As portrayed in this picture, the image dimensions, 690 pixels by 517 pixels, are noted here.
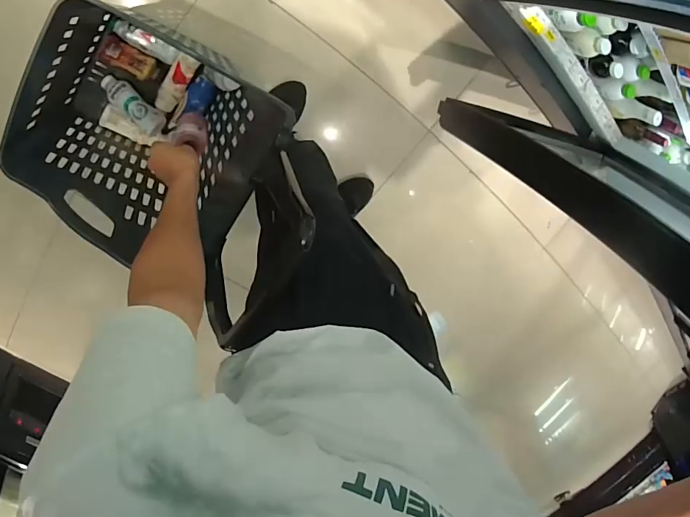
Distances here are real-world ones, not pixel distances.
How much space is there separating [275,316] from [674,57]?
108.0cm

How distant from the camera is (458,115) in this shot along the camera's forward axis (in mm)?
1083

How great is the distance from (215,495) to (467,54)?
158.6cm

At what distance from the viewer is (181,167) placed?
61.5 cm

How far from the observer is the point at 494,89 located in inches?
59.17

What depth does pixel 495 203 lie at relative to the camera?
5.749ft

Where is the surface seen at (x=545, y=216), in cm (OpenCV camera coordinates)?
(91.1, -18.0, 189.5)

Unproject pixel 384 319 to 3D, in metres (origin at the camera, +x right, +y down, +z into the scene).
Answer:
(0.053, 0.081, 0.602)

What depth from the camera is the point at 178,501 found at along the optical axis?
0.175m

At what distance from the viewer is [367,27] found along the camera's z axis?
1.241 metres

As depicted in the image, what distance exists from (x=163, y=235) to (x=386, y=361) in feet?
0.958

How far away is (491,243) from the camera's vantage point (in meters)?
1.907

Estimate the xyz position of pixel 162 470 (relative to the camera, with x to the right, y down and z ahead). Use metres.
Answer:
(-0.085, 0.103, 0.187)

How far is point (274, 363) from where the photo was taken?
0.488 metres

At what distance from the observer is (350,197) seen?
5.151 feet
